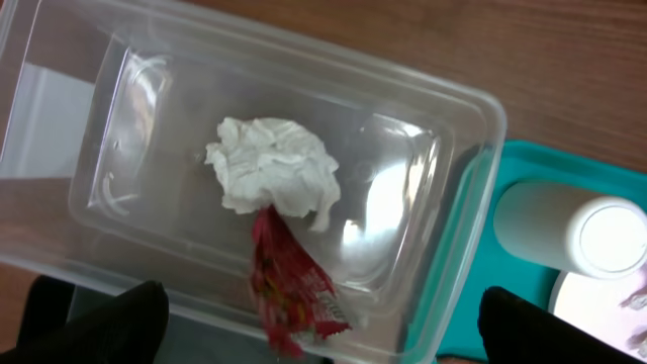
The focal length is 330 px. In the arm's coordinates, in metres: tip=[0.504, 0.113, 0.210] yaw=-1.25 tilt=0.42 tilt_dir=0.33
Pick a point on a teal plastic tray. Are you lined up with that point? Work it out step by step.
Teal plastic tray: at (531, 162)
Going straight down, the gripper lands at: (323, 215)
Offset right in the image ≈ 0.189 m
Offset up in the image ≈ 0.049 m
Image right, in the arm's axes = (cos(yaw), sin(yaw)) = (cos(-1.25), sin(-1.25)) = (0.315, -0.949)
Image up, in the arm's axes = (-sin(yaw), cos(yaw)) = (0.949, 0.315)
Move = offset right · image right + offset up · image up = 0.189 · (0.315, -0.949) + 0.049 · (0.949, 0.315) = (0.106, -0.164) m
Goal = tip + move = (0.504, 0.113) + (0.106, -0.164) = (0.610, -0.051) m
Distance to move = √(0.106² + (-0.164)²) = 0.195 m
Lined up (within 0.02 m)? 0.195 ≥ 0.02, so no
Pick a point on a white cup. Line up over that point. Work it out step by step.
White cup: at (569, 228)
Going straight down, the gripper lands at: (323, 215)
Offset right in the image ≈ 0.166 m
Offset up in the image ≈ 0.002 m
Image right, in the arm's axes = (cos(yaw), sin(yaw)) = (cos(-1.25), sin(-1.25)) = (0.315, -0.949)
Image up, in the arm's axes = (-sin(yaw), cos(yaw)) = (0.949, 0.315)
Move = offset right · image right + offset up · image up = 0.166 · (0.315, -0.949) + 0.002 · (0.949, 0.315) = (0.054, -0.157) m
Goal = tip + move = (0.504, 0.113) + (0.054, -0.157) = (0.558, -0.044) m
Distance to move = √(0.054² + (-0.157)²) = 0.166 m
Already lined up (within 0.02 m)? 0.166 ≥ 0.02, so no
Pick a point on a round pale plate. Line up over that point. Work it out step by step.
Round pale plate: at (589, 299)
Going straight down, the gripper lands at: (323, 215)
Offset right in the image ≈ 0.245 m
Offset up in the image ≈ -0.077 m
Image right, in the arm's axes = (cos(yaw), sin(yaw)) = (cos(-1.25), sin(-1.25)) = (0.315, -0.949)
Image up, in the arm's axes = (-sin(yaw), cos(yaw)) = (0.949, 0.315)
Move = offset right · image right + offset up · image up = 0.245 · (0.315, -0.949) + (-0.077) · (0.949, 0.315) = (0.004, -0.257) m
Goal = tip + move = (0.504, 0.113) + (0.004, -0.257) = (0.508, -0.144) m
Distance to move = √(0.004² + (-0.257)²) = 0.257 m
Already lined up (within 0.02 m)? 0.257 ≥ 0.02, so no
